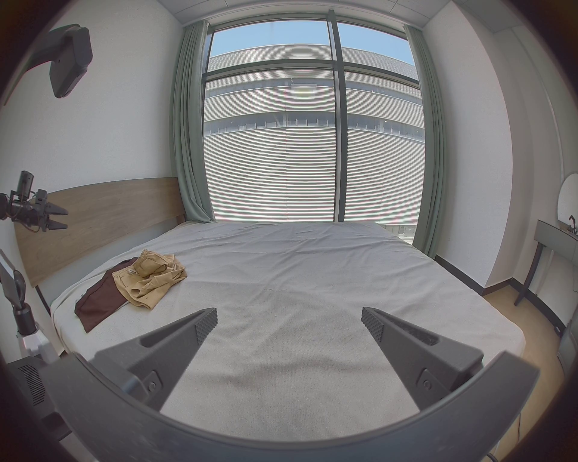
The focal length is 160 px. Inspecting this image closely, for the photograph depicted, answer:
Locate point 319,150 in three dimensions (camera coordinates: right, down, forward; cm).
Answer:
(29.9, -78.3, 139.0)

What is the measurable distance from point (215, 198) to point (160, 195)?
0.53 metres

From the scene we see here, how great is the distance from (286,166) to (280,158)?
0.10 metres

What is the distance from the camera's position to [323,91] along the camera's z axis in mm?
1208

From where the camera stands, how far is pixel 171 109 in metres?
1.12

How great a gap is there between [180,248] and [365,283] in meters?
1.01

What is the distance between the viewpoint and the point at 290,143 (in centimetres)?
136.6

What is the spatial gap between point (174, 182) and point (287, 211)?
1191 mm

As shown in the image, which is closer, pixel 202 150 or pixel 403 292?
pixel 403 292

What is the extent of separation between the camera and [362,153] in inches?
50.37

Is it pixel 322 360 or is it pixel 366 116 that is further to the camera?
pixel 366 116

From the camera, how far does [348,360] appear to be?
0.27 metres

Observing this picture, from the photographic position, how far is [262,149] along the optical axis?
1.37m

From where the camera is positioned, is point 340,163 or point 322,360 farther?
point 340,163

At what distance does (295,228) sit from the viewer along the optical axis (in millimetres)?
1232

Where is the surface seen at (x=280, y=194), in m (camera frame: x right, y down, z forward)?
(-0.081, -0.361, 1.504)

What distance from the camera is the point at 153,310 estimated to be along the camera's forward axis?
1.267 ft

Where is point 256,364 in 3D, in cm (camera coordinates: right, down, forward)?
(-6.9, 29.2, 27.4)

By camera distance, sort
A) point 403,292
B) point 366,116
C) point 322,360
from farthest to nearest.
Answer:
point 366,116 → point 403,292 → point 322,360

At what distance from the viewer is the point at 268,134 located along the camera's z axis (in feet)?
4.37

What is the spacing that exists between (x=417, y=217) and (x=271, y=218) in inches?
63.18

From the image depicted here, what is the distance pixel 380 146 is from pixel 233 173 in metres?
1.45

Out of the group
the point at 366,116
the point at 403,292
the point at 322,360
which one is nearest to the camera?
the point at 322,360
